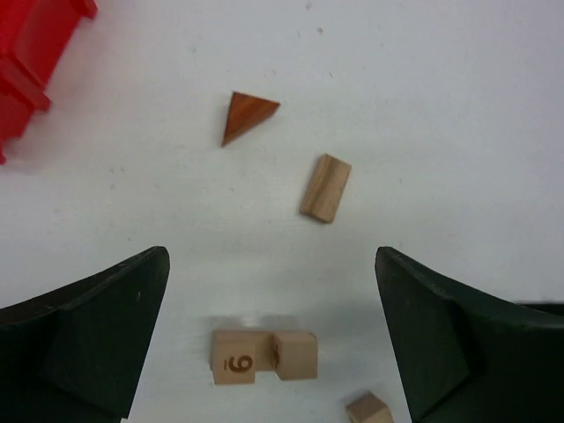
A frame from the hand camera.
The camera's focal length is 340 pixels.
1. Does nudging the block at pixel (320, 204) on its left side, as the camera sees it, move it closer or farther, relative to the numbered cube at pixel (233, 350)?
Farther
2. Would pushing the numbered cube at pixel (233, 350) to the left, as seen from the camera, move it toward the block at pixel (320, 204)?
No
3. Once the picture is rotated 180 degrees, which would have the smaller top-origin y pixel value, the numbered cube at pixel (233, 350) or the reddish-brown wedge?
The numbered cube
